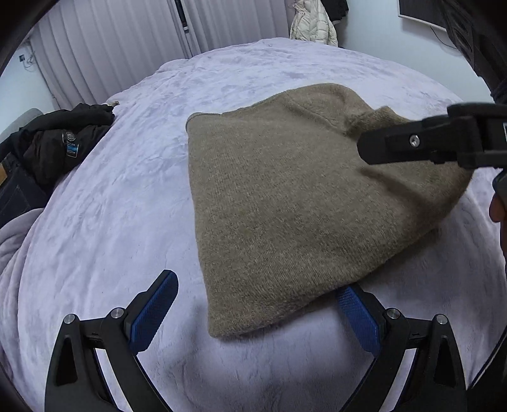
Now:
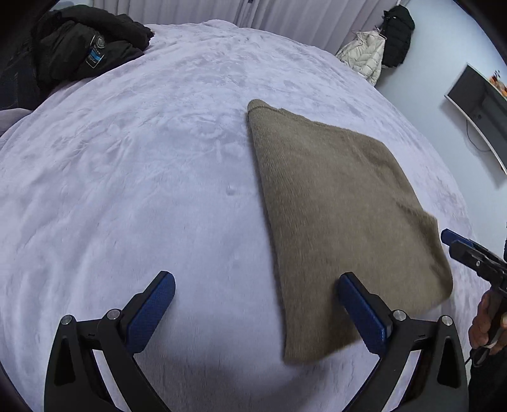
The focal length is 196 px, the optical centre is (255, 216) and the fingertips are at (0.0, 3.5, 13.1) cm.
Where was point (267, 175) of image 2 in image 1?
[193, 178]
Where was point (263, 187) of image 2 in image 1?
[192, 190]
